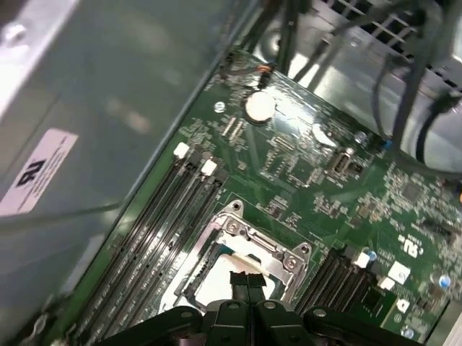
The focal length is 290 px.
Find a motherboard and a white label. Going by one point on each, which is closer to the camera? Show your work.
Motherboard: at (270, 184), depth ≈ 20.1 cm
White label: at (32, 179), depth ≈ 8.7 cm
Compare the depths: 8.7 < 20.1
Closer to the camera: white label
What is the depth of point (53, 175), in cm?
9.6
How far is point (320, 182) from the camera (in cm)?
20.2
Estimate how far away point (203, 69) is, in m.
0.184
